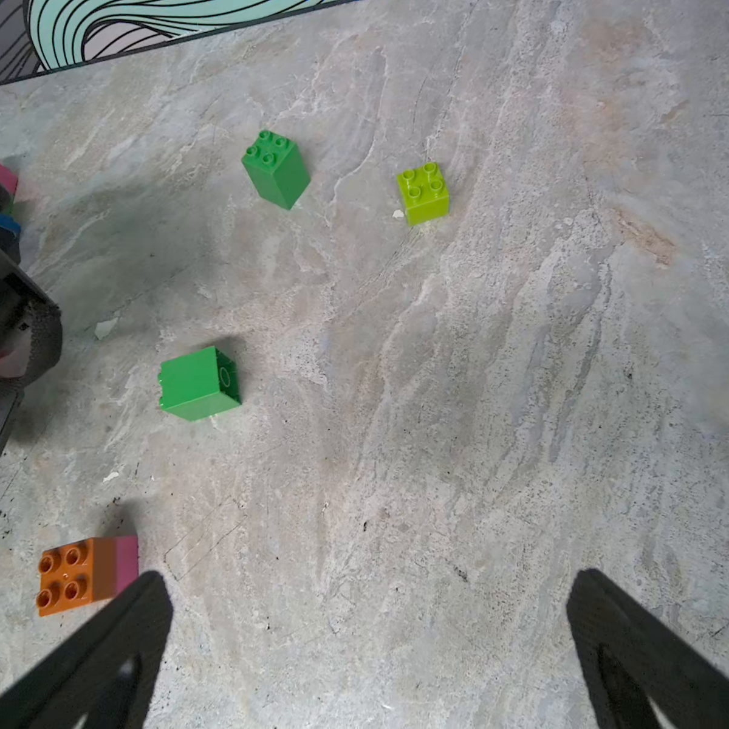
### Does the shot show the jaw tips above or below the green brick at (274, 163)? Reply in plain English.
The jaw tips appear below the green brick at (274, 163) in the shot.

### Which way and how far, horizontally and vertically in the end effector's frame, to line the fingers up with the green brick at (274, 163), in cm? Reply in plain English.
To center the green brick at (274, 163) on the tool axis, the gripper moves 6.8cm to the left and 7.4cm up.

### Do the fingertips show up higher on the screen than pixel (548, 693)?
Yes.

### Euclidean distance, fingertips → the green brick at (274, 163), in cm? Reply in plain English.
Close to 29.3cm.

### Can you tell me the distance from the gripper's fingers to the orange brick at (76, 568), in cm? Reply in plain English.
It's 21.6cm.

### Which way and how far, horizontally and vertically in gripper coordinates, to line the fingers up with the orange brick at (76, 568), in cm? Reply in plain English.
Move the gripper 16.0cm to the left and 11.1cm down.

